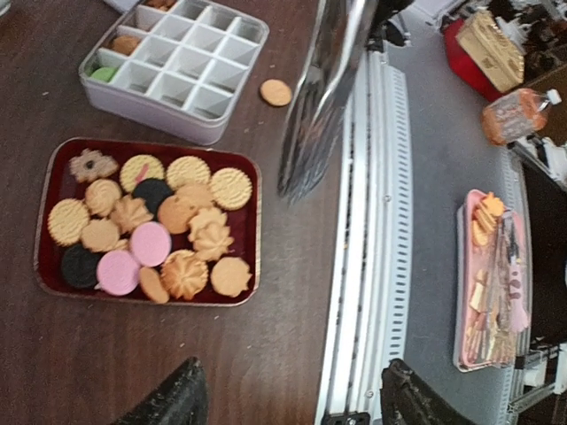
camera to the surface at (91, 158) distance pls
=> Approximately 270mm.
does the surface at (242, 378) sit further than 400mm away from the lens
=> No
If you stretched a string from the surface at (147, 78) straight to the surface at (97, 101), how long would it be?
=> That's roughly 66mm.
Quick check: how far is the surface at (182, 38) from the surface at (249, 40)?
=> Roughly 91mm.
Depth reading at the surface at (249, 40)?
=> That's 353mm.
Checking: how far is the surface at (58, 320) from my camera right now?
=> The camera is 235mm from the surface at (58, 320).
From the camera, how far is the surface at (182, 38)?
=> I'd say 310mm.
